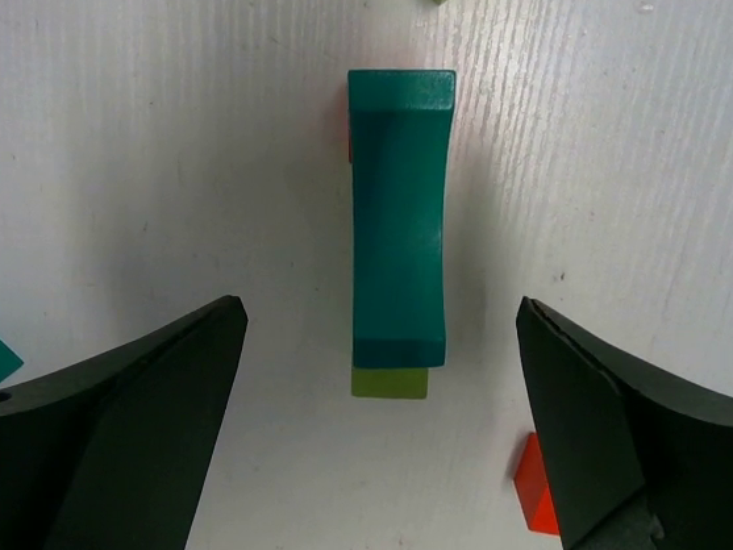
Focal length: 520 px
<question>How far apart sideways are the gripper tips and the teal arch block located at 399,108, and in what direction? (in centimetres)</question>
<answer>Right: 0.6 centimeters.</answer>
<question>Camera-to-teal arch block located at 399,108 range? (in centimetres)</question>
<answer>Roughly 11.8 centimeters.</answer>
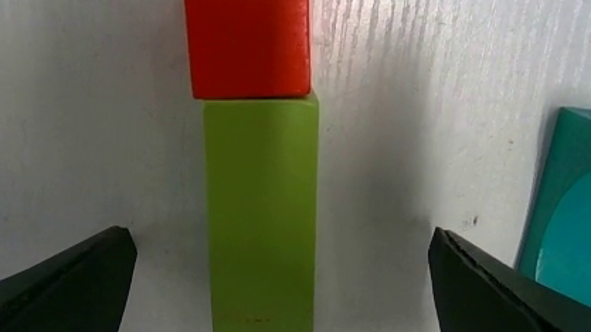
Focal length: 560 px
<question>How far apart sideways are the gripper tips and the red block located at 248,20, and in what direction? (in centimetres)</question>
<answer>Left: 0.5 centimeters.</answer>
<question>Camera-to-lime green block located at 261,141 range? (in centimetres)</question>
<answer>Roughly 11.9 centimeters.</answer>
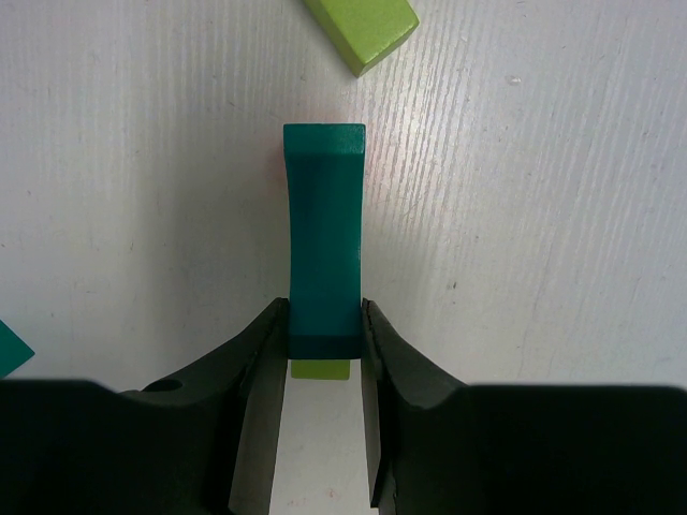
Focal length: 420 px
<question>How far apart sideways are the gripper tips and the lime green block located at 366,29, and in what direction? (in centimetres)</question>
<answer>Right: 1.4 centimeters.</answer>
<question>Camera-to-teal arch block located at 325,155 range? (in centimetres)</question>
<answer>Roughly 13.1 centimeters.</answer>
